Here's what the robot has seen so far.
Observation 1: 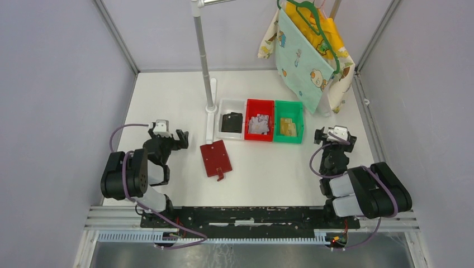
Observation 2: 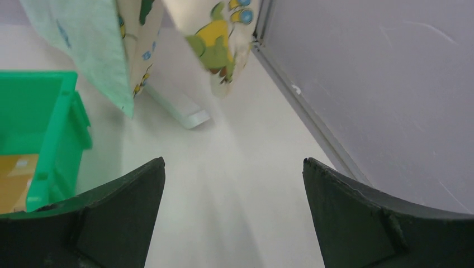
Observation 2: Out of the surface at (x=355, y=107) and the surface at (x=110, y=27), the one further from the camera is the surface at (x=355, y=107).
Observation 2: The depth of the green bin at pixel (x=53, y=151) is 175 millimetres.
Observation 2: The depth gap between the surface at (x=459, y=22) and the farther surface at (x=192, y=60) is 196 millimetres.
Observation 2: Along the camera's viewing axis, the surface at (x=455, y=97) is 255 millimetres out.
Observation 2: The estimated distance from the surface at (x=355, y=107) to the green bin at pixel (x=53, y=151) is 379 millimetres.
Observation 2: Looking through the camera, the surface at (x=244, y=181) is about 280 millimetres away.
